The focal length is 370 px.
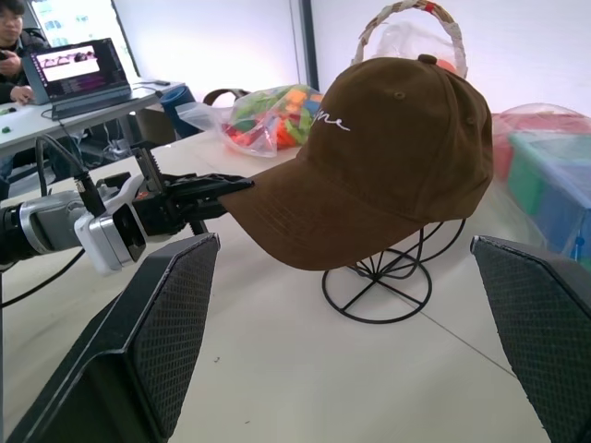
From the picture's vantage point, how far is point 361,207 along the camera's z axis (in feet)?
0.958

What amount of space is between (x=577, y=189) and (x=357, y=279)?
227 mm

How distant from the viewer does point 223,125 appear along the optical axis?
753mm

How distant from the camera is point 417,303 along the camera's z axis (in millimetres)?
380

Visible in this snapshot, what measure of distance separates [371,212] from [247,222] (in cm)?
9.9

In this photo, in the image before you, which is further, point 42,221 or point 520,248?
point 42,221

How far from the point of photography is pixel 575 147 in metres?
0.419

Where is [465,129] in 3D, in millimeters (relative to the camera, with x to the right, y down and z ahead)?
(135, -71, 278)

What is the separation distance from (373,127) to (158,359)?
0.848 feet

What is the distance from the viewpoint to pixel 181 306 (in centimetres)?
7.6

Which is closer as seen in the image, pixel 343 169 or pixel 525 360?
pixel 525 360

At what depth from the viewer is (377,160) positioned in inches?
11.35

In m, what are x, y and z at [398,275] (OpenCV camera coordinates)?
(0.124, 0.062, 0.419)

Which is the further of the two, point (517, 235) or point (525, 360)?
point (517, 235)

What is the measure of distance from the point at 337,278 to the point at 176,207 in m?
0.206

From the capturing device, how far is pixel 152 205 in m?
0.312

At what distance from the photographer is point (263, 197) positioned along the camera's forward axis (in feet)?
0.999

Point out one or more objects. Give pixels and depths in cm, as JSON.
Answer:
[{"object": "laptop", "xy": [79, 74], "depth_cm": 154.4}]
